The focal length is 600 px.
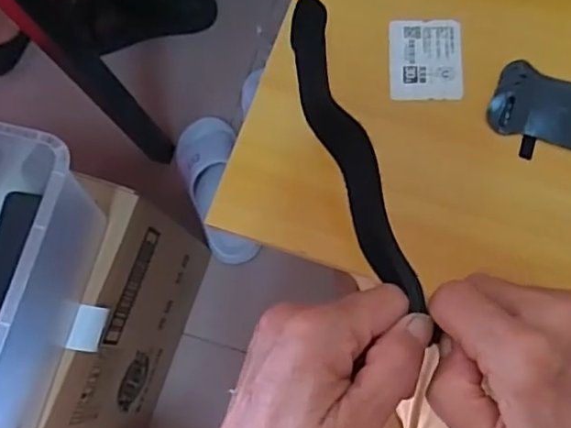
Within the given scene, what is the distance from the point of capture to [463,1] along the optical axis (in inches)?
16.22

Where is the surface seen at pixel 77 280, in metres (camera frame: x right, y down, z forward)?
(-0.198, 0.066, 0.610)

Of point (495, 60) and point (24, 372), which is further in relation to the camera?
point (24, 372)

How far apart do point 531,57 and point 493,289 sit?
0.230 meters

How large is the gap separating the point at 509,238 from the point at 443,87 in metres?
0.112

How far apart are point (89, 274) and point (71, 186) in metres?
0.129

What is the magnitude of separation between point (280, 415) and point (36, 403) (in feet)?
1.461

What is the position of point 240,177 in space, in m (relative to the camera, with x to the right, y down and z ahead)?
(-0.027, -0.023, 0.396)

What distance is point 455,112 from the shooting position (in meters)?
0.387

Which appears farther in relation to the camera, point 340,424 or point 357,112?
point 357,112

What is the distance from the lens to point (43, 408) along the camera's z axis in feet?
1.922

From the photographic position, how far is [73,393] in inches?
24.72

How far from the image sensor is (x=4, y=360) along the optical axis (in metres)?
0.477

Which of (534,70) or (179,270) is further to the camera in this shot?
(179,270)

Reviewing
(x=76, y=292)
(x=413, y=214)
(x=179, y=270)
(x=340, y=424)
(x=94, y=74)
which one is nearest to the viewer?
(x=340, y=424)

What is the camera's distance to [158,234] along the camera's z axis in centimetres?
70.8

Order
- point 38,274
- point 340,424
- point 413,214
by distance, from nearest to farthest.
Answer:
point 340,424
point 413,214
point 38,274

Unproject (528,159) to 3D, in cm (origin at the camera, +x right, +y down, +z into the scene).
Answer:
(15.9, -3.6, 37.4)

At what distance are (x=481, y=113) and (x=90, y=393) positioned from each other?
0.503 m

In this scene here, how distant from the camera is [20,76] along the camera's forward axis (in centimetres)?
110.2

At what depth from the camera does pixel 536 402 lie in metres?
0.188

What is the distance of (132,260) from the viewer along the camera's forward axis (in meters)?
0.671

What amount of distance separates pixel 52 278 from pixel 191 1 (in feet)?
2.028
